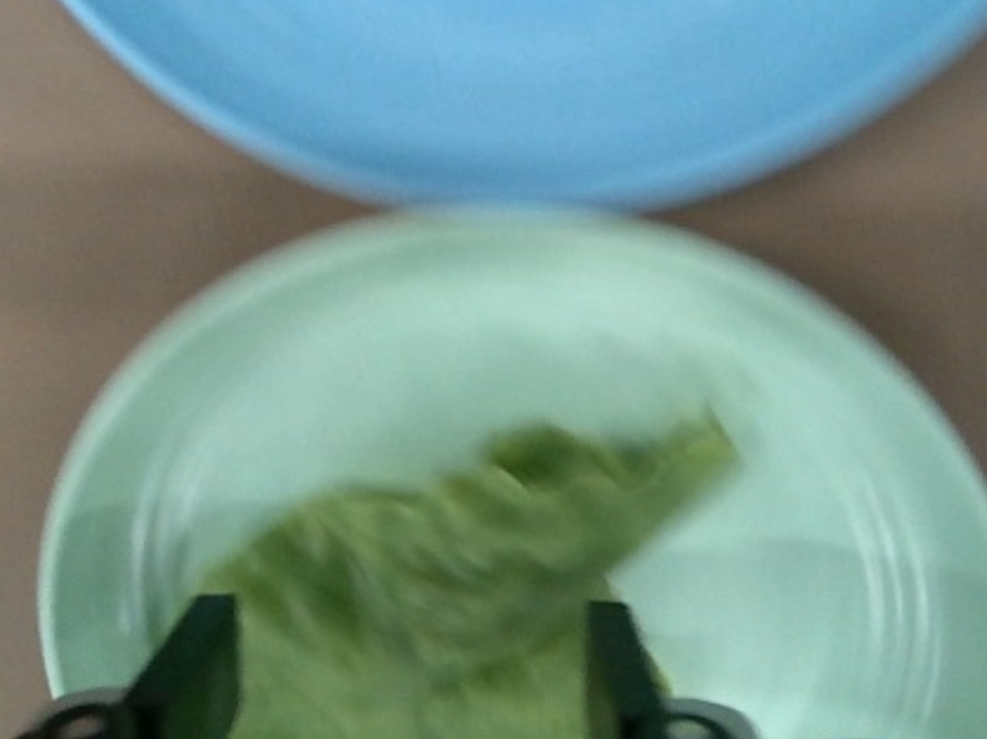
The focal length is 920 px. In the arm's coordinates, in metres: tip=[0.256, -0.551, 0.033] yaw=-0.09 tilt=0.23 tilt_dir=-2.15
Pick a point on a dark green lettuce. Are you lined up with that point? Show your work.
Dark green lettuce: pixel (461, 563)
Where the gripper would land: (431, 589)
Gap right in the image ≈ 0.005 m
Gap up in the image ≈ 0.007 m
Image right, in the arm's axes = (cos(yaw), sin(yaw)) = (cos(-0.09), sin(-0.09)) = (0.996, -0.090)
Image up, in the arm's axes = (-sin(yaw), cos(yaw)) = (0.090, 0.996)
Move = gap right · image right + gap up · image up = 0.005 · (0.996, -0.090) + 0.007 · (0.090, 0.996) = (0.006, 0.007) m
New position = tip + move = (0.256, -0.551) + (0.006, 0.007) = (0.262, -0.544) m
Length of the move = √(0.006² + 0.007²) = 0.009 m
Lined up (within 0.02 m)? 0.009 < 0.02, so yes
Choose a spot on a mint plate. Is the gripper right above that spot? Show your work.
Mint plate: pixel (886, 527)
Where the gripper would land: (431, 589)
Gap right in the image ≈ 0.091 m
Gap up in the image ≈ 0.013 m
Image right, in the arm's axes = (cos(yaw), sin(yaw)) = (cos(-0.09), sin(-0.09)) = (0.996, -0.090)
Image up, in the arm's axes = (-sin(yaw), cos(yaw)) = (0.090, 0.996)
Move = gap right · image right + gap up · image up = 0.091 · (0.996, -0.090) + 0.013 · (0.090, 0.996) = (0.092, 0.005) m
New position = tip + move = (0.256, -0.551) + (0.092, 0.005) = (0.348, -0.546) m
Length of the move = √(0.092² + 0.005²) = 0.092 m
Lined up (within 0.02 m)? 0.092 ≥ 0.02, so no
